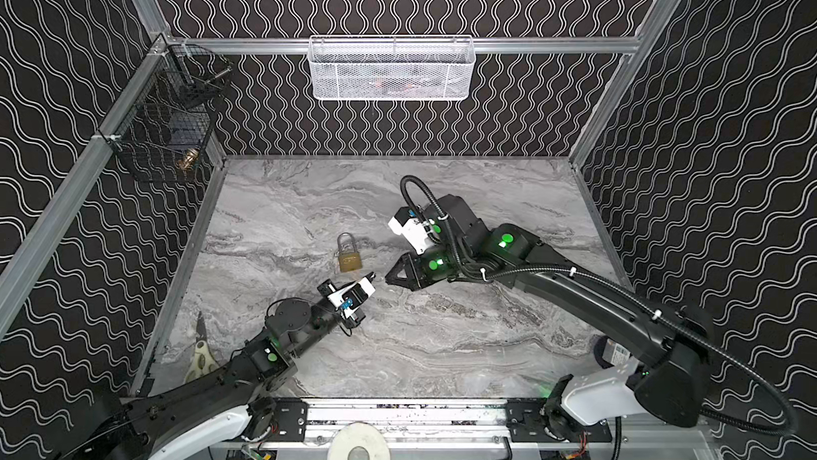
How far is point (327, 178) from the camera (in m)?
1.183
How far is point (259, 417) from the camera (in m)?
0.654
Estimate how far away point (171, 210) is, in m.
0.999
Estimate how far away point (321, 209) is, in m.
1.097
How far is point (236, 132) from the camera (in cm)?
120.3
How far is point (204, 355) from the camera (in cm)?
83.6
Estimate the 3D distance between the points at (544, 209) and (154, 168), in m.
1.060
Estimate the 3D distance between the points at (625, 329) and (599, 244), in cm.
65.6
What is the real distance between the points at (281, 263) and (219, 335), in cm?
22.0
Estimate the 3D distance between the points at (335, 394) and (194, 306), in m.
0.407
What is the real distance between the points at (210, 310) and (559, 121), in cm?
112.1
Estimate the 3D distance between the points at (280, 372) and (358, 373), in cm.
26.2
